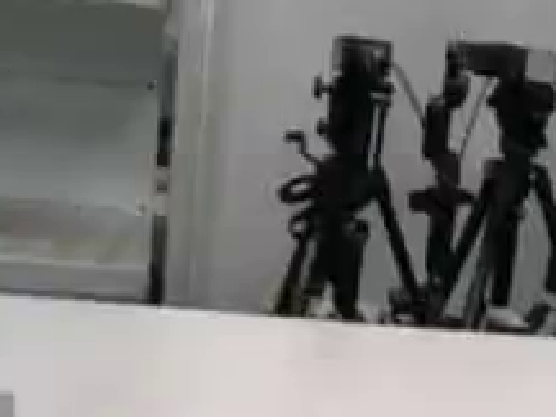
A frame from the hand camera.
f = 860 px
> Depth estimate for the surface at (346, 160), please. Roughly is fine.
Somewhere near 113 cm.
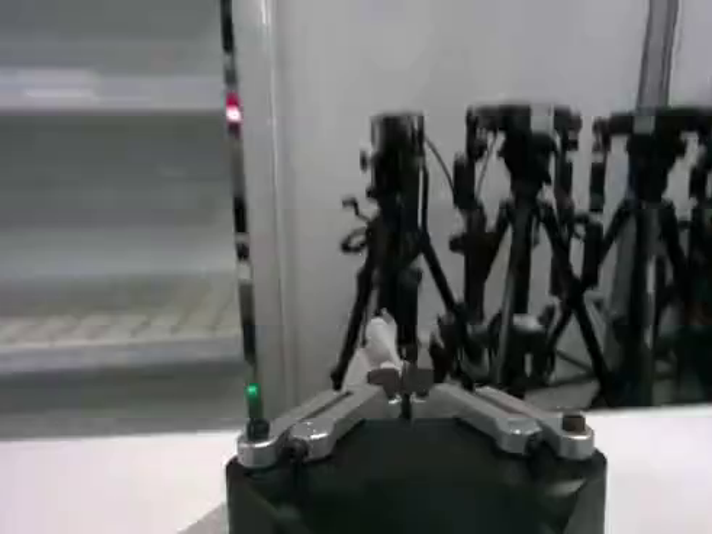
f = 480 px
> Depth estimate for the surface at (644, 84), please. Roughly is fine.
Somewhere near 133 cm.
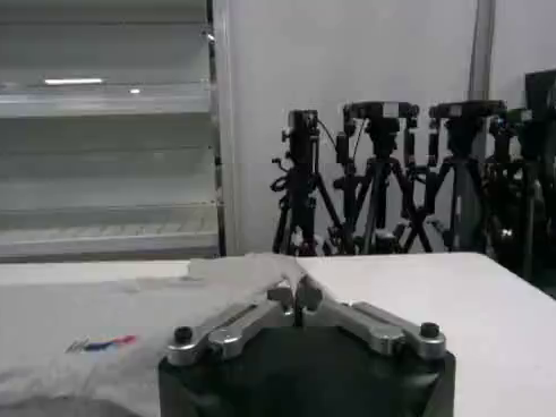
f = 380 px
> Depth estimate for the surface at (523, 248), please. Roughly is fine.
Somewhere near 121 cm.
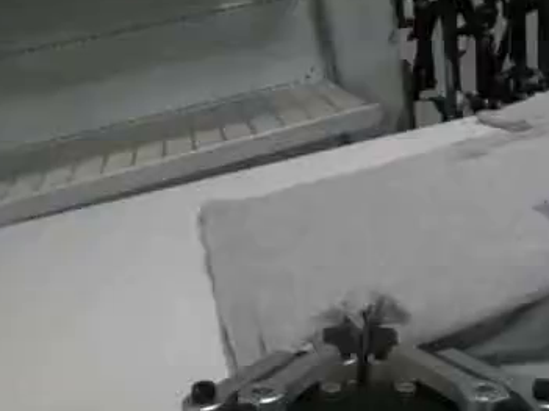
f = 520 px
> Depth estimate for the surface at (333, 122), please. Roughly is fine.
Somewhere near 98 cm.
